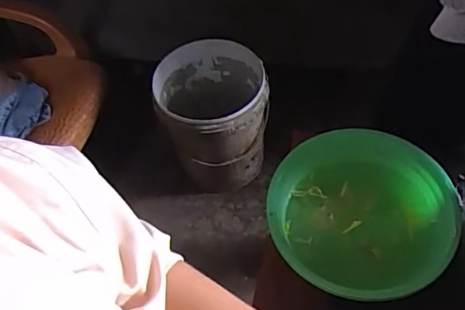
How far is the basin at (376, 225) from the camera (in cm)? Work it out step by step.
Endpoints: (265, 211), (463, 213)
Actual size ~ 25.5 cm
Size in pixels = sqrt((463 - 265)**2 + (213 - 211)**2) = 198 px
Focal length ~ 490 px
Distance = focal length * actual size / size in pixels = 490 * 25.5 / 198 = 63.1 cm
